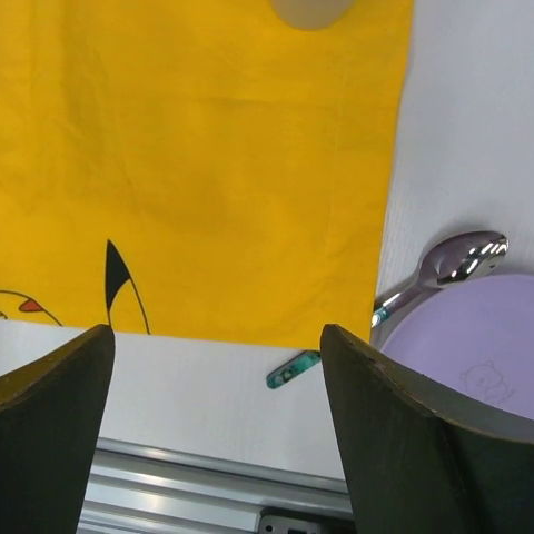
Nearer to the end effector: the spoon at pixel [465, 256] or the lilac plate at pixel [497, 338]? Return JSON.
=> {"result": "spoon"}
